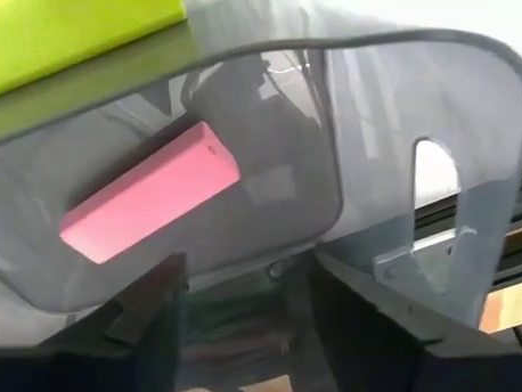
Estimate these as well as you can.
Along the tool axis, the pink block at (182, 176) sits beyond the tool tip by 4.4 cm.
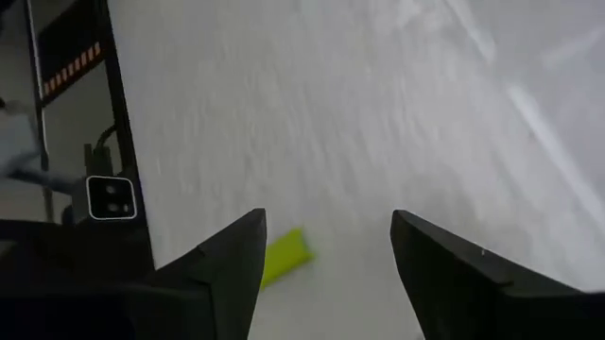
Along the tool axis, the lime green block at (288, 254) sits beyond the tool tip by 9.9 cm.
